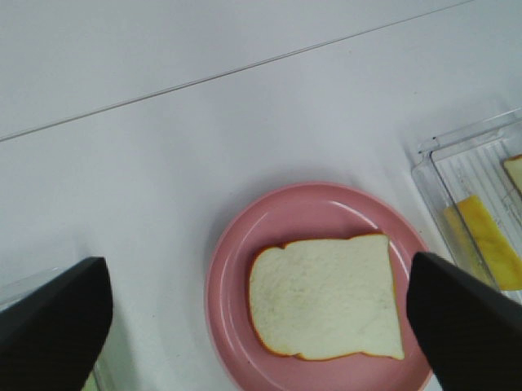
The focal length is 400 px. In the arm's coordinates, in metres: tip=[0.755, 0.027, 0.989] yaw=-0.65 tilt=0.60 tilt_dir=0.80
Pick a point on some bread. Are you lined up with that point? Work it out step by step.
Bread: pixel (321, 296)
Where the gripper would land if it went straight down: (229, 275)
Gap right in the image ≈ 0.078 m
Gap up in the image ≈ -0.017 m
Image right, in the arm's axes = (cos(yaw), sin(yaw)) = (cos(-0.65), sin(-0.65)) = (0.796, -0.605)
Image up, in the arm's axes = (-sin(yaw), cos(yaw)) = (0.605, 0.796)
Move = gap right × image right + gap up × image up = 0.078 × (0.796, -0.605) + (-0.017) × (0.605, 0.796) = (0.052, -0.061) m
Goal = tip + move = (0.755, 0.027) + (0.052, -0.061) = (0.807, -0.034) m
Distance to move = √(0.052² + (-0.061)²) = 0.080 m
Lined up (within 0.02 m)? 0.080 ≥ 0.02, so no
